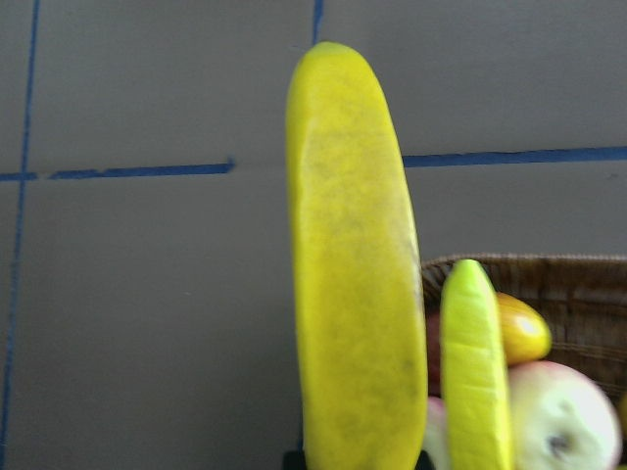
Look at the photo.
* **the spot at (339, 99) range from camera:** 12 centimetres.
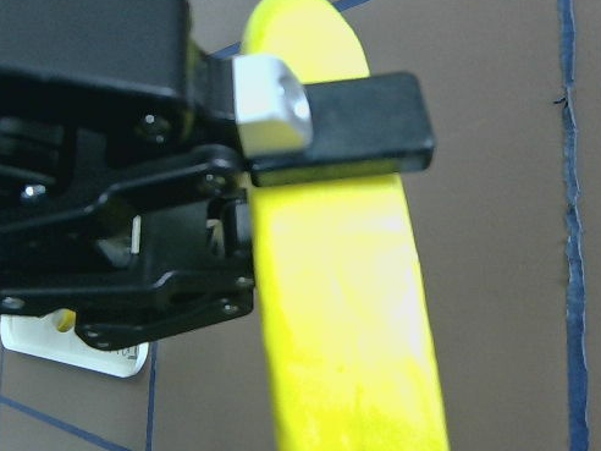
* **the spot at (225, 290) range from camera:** 15 centimetres.
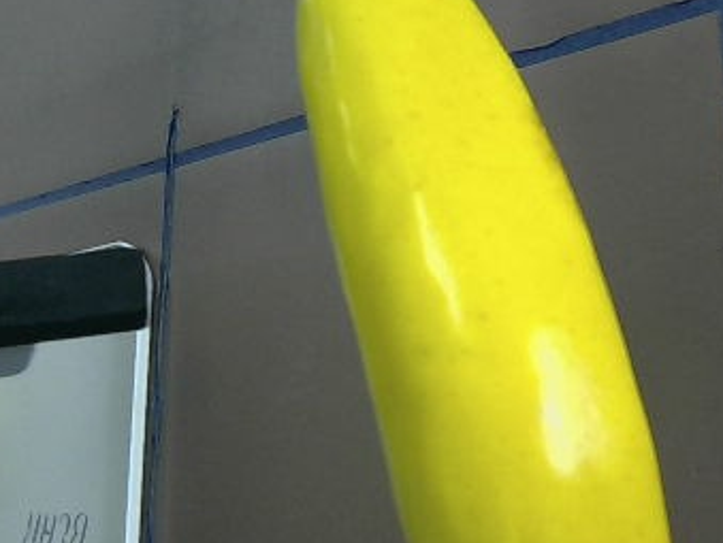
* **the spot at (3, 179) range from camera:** 85 centimetres.
